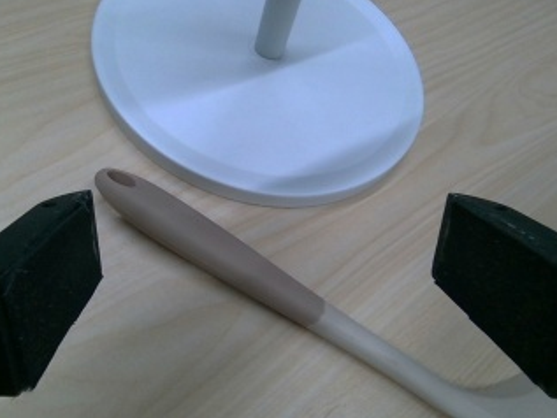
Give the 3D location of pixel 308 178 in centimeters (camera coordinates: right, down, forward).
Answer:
(1.5, -1.6, 20.4)

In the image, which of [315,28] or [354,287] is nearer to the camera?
[354,287]

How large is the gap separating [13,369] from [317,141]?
0.599 ft

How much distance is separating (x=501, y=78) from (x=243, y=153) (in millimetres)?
234

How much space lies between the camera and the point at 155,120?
0.19 meters

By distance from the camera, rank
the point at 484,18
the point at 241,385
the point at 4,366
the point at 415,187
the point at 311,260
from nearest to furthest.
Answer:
the point at 4,366, the point at 241,385, the point at 311,260, the point at 415,187, the point at 484,18

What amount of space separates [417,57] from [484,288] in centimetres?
25.3

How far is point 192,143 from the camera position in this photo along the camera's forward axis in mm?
194

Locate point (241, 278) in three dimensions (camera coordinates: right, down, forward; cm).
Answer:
(-1.6, 3.0, 16.7)

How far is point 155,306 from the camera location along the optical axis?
0.16m

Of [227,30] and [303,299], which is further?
[227,30]

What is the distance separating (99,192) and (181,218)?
1.88 inches

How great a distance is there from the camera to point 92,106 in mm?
198

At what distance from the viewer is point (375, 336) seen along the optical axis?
6.94 inches

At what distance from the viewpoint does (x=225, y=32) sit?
236 mm

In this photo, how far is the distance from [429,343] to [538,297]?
0.431 feet

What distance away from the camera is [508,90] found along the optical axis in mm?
307

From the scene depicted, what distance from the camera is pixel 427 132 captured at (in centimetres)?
26.1

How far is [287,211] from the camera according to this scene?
204 millimetres

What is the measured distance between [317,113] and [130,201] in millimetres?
120

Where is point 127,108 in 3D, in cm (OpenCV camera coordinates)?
(-7.9, -5.3, 19.2)

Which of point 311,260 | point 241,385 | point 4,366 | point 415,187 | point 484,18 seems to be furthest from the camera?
point 484,18

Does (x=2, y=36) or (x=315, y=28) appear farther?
(x=315, y=28)
